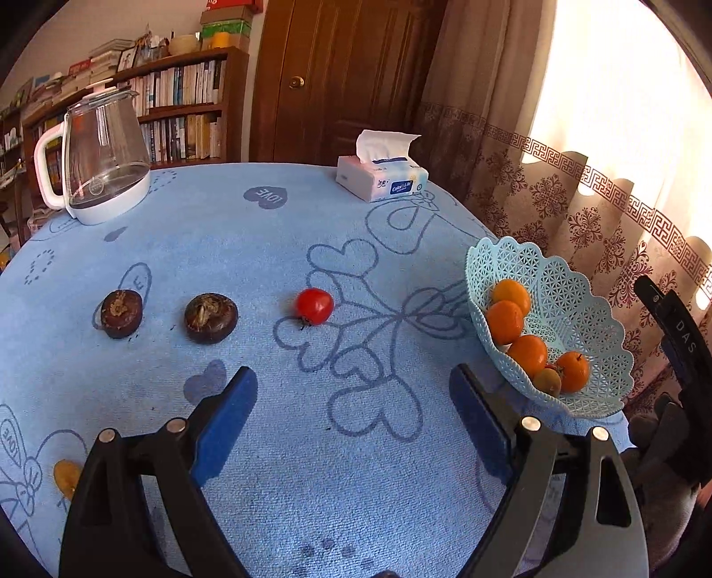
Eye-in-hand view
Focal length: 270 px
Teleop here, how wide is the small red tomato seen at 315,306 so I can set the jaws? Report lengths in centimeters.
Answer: roughly 2.9 centimeters
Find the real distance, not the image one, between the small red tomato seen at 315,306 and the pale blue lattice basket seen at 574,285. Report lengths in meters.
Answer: roughly 0.299 meters
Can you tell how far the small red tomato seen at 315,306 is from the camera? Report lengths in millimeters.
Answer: roughly 196 millimeters
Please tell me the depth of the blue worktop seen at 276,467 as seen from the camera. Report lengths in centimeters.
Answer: roughly 12.6 centimeters
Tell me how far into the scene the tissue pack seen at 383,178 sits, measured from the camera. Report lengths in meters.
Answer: roughly 0.370 meters
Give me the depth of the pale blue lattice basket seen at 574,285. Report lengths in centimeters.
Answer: roughly 25.0 centimeters
